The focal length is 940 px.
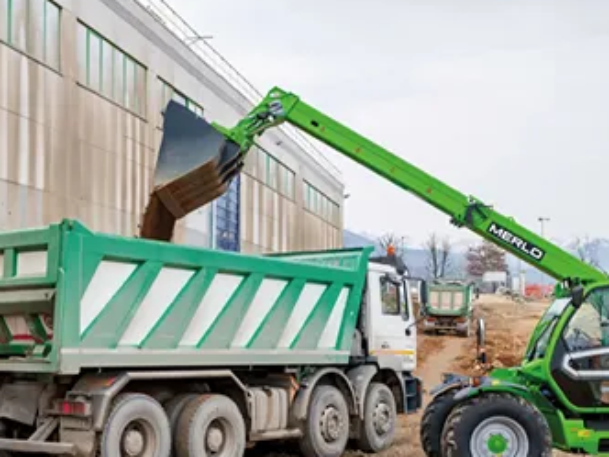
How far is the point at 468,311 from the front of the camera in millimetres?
37603

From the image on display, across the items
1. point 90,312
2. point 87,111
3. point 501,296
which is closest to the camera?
point 90,312

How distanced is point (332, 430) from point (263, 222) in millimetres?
23459

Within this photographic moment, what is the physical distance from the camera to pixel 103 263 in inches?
351

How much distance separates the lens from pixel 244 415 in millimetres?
10662

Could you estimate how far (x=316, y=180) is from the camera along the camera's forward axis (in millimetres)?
44723

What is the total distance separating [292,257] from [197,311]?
135 inches

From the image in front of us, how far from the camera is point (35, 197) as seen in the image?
18.0 m

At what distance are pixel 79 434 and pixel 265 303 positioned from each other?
114 inches

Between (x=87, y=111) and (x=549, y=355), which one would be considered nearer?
(x=549, y=355)

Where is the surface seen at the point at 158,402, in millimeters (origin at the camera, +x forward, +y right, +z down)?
(9611, -1510, 1803)

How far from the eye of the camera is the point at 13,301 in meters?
9.00

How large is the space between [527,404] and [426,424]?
1.17 metres

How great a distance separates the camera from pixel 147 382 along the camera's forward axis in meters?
9.70

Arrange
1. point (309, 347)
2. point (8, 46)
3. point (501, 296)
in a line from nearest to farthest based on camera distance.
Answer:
point (309, 347) → point (8, 46) → point (501, 296)

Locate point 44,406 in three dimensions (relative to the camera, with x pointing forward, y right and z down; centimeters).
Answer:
(910, -256, 175)

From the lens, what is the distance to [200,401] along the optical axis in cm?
982

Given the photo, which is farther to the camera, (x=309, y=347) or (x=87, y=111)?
(x=87, y=111)

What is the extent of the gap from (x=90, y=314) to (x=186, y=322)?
1.27 meters

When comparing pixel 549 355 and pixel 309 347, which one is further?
pixel 309 347

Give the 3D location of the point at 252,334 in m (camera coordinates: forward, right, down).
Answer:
(10.74, -0.60, 1.22)

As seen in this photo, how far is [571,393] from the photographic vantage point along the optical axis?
9576 mm

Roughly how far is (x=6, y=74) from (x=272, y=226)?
20.2m
